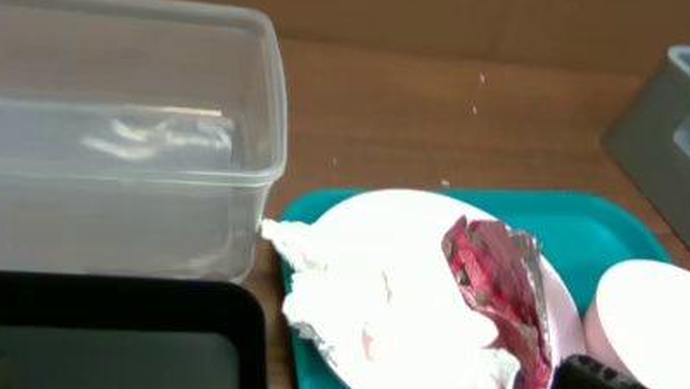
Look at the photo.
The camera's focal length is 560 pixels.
What distance is the surface at (x=426, y=25) from the camera at? Roughly is fine. Reply in plain English.
Answer: I'd estimate 62 cm.
For this photo, is the surface at (x=645, y=208) or the surface at (x=478, y=274) closer to the camera? Reply in plain English.
Answer: The surface at (x=478, y=274), it seems.
I'd like the distance from the camera to the surface at (x=277, y=128). Roughly is fine. Reply in plain English.
Answer: Depth: 32 cm.
What's the z-distance of the surface at (x=242, y=4) from the camera? Roughly is fine. Reply in plain English.
Answer: The surface at (x=242, y=4) sits about 56 cm away.
